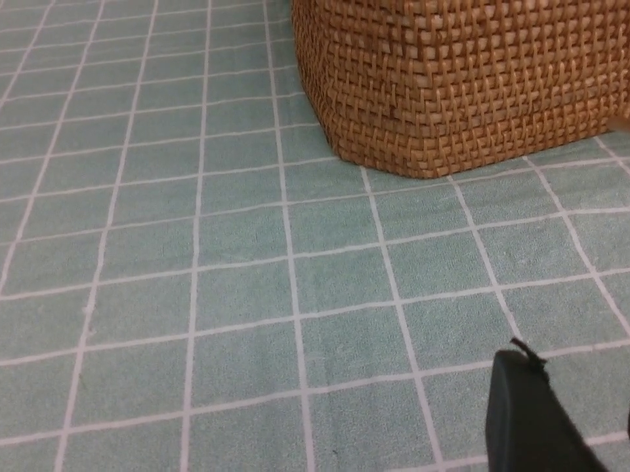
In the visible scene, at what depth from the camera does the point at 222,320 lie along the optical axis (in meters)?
0.282

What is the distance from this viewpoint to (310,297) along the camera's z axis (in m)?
0.287

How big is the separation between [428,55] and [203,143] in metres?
0.165

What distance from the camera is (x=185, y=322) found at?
0.284 meters

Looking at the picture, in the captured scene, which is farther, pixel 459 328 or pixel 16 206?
pixel 16 206

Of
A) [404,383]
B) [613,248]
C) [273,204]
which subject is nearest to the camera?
[404,383]

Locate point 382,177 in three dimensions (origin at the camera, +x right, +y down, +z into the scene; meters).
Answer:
(0.040, -0.035, 0.348)

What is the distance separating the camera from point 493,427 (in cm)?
10.7

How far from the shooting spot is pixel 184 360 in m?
0.268

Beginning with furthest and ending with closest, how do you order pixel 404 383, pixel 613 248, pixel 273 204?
1. pixel 273 204
2. pixel 613 248
3. pixel 404 383

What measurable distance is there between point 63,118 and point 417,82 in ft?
0.838

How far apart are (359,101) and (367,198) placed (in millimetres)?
54

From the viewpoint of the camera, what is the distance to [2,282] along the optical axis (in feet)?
1.025

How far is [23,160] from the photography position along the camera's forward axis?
38.9 cm

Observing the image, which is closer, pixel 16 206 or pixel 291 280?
pixel 291 280

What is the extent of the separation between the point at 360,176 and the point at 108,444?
0.194 m

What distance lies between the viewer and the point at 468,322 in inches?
10.52

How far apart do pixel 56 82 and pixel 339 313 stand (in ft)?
1.024

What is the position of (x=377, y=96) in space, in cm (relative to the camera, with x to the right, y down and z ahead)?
(3.3, -7.5, 31.6)

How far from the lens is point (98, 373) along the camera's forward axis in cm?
26.7

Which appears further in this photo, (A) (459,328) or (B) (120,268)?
(B) (120,268)

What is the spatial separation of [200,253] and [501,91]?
0.181m

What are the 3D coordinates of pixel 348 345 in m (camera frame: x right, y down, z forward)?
(0.015, 0.049, 0.265)
